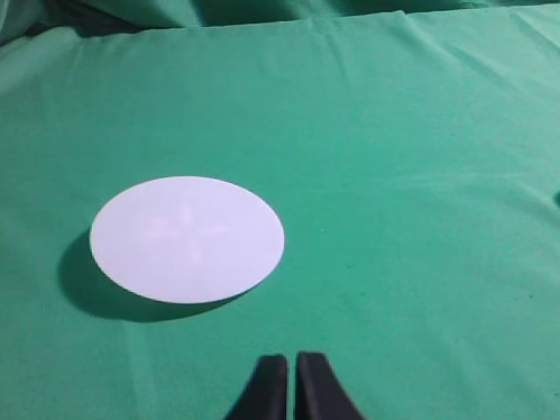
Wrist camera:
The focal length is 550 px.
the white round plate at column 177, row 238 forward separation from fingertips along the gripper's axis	22.6 cm.
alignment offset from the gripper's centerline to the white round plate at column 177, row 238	7.1 cm left and 4.5 cm down.
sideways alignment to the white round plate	7.1 cm left.
